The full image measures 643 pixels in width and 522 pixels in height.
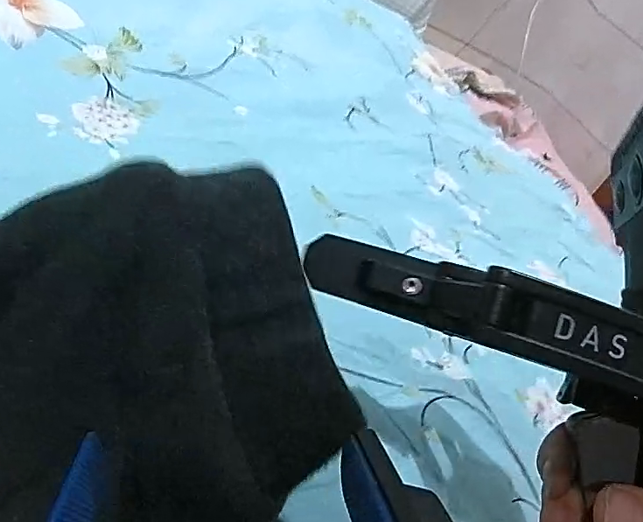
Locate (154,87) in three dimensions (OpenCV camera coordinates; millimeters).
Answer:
(-109, -119, 339)

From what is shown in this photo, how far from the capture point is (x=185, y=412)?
0.141 m

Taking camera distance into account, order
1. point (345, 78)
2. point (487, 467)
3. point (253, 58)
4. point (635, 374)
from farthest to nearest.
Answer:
point (345, 78) > point (253, 58) > point (487, 467) > point (635, 374)

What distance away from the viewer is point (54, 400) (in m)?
0.127

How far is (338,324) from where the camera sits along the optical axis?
0.918 ft

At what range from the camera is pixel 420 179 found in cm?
45.3

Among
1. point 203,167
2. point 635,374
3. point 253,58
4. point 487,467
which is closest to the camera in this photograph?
point 635,374

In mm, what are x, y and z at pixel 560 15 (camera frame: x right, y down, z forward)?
(828, -815, 1546)

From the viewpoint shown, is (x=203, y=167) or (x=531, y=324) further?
(x=203, y=167)

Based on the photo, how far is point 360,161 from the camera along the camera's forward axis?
418mm

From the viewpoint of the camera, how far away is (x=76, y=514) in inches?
3.31

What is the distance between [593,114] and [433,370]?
1.780 meters

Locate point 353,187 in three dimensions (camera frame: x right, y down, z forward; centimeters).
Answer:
(2.4, -5.2, 38.4)

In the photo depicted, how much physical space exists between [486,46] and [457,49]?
170 mm

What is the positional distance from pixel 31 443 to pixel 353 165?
32.7cm

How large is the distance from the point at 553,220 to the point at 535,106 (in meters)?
1.371

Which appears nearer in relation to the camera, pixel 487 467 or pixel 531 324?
pixel 531 324

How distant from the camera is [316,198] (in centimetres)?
34.8

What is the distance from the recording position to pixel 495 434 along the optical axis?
28.4 cm

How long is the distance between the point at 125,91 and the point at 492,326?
0.280 metres

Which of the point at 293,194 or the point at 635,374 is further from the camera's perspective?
the point at 293,194

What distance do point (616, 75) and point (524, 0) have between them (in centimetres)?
41.1

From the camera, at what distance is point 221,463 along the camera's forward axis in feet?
0.468
